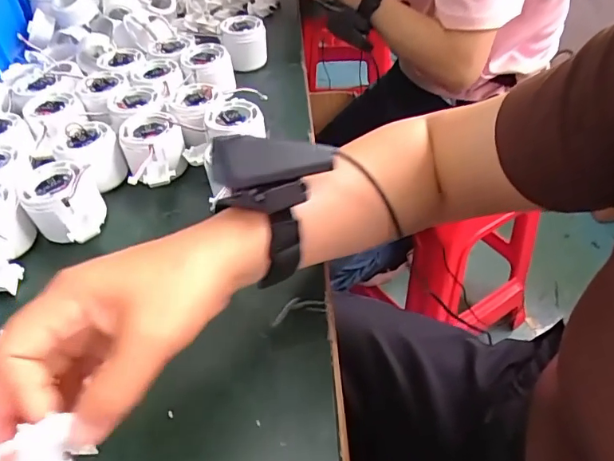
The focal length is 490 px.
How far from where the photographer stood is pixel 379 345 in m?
0.530

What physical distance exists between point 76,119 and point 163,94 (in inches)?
3.58

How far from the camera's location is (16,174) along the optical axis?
1.419ft

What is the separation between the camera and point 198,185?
0.482 metres

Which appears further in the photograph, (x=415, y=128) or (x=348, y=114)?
(x=348, y=114)

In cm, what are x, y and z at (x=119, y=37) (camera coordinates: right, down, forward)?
(-24.0, -24.6, 62.7)

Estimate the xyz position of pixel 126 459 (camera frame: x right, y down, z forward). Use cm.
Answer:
(-11.0, 14.0, 30.0)

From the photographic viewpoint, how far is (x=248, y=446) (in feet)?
0.993

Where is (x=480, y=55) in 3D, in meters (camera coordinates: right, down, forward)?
(0.230, -0.232, 0.651)

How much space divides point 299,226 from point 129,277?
0.106 meters

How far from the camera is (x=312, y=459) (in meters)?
0.295

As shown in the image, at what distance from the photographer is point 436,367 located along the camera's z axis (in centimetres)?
50.9

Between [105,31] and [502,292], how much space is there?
949 mm

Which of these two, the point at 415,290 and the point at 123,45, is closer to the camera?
the point at 123,45

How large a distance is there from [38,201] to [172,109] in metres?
0.159

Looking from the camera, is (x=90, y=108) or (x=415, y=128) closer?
(x=415, y=128)

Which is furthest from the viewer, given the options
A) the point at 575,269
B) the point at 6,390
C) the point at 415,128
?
the point at 575,269

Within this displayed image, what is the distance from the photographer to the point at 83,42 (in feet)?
2.071

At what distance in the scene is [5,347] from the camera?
0.725 ft

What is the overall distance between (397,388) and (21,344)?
368 mm

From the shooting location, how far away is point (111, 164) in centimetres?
47.1

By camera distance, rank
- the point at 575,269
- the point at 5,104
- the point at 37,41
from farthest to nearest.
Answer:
1. the point at 575,269
2. the point at 37,41
3. the point at 5,104

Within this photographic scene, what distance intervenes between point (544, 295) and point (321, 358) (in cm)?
115.3
